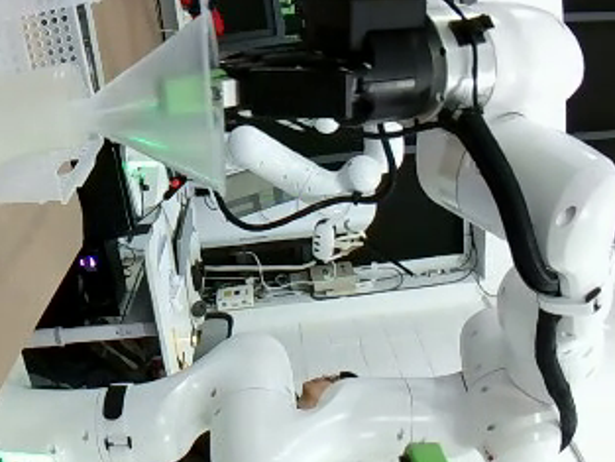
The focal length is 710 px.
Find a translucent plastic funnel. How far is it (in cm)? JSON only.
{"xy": [162, 109], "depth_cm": 37.7}
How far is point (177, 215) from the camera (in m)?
2.434
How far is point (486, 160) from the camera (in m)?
0.444
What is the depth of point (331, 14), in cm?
41.5
